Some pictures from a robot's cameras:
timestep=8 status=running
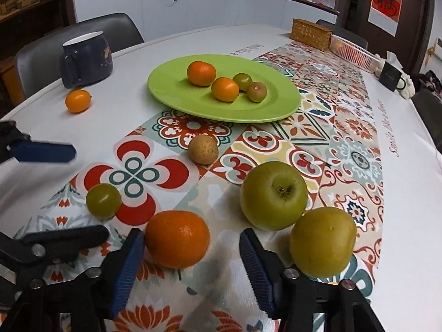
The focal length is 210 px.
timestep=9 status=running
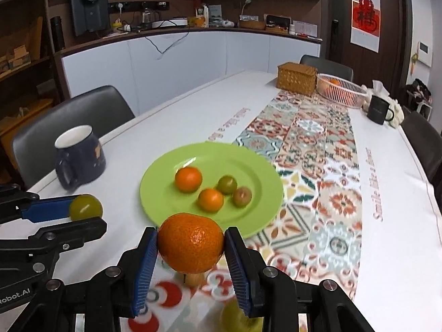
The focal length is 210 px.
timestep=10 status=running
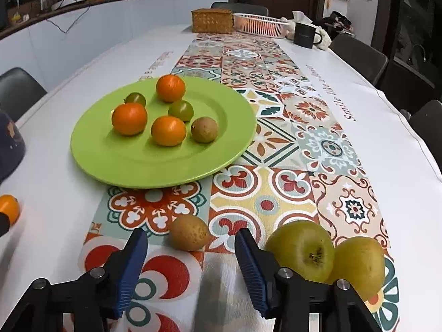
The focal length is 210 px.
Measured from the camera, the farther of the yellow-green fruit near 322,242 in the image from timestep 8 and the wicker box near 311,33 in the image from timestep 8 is the wicker box.
